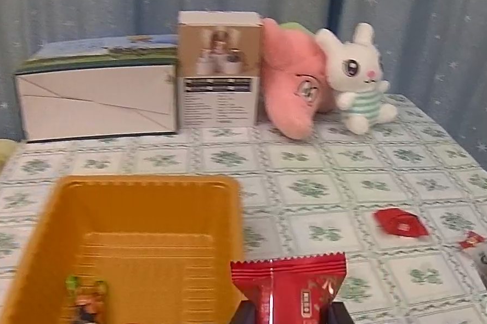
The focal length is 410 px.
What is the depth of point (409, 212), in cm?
56.8
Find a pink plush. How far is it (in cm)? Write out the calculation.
Location: (298, 91)
Edge pixels: (262, 82), (325, 72)
Span in pixels = √((325 − 262)² + (82 − 72)²) = 64 px
Physical span ≈ 11.3 cm
Depth = focal length × physical span ÷ span in pixels = 410 × 11.3 ÷ 64 = 72.4 cm
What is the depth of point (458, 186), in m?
0.638
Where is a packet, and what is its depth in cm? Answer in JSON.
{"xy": [292, 294], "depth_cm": 13.7}
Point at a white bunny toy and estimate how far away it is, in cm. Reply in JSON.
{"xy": [358, 86], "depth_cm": 68.6}
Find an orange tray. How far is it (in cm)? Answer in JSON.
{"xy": [163, 239], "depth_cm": 46.6}
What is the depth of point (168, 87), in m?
0.611
